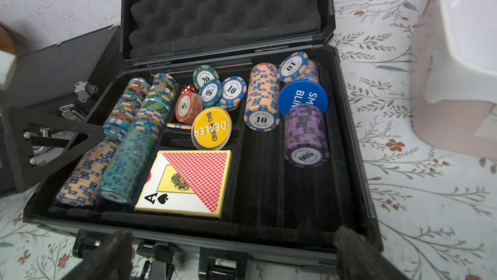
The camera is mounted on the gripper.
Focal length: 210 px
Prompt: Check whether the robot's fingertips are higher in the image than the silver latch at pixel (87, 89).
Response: no

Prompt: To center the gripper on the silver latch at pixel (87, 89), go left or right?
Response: left

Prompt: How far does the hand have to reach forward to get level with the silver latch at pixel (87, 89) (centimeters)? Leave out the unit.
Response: 24.0

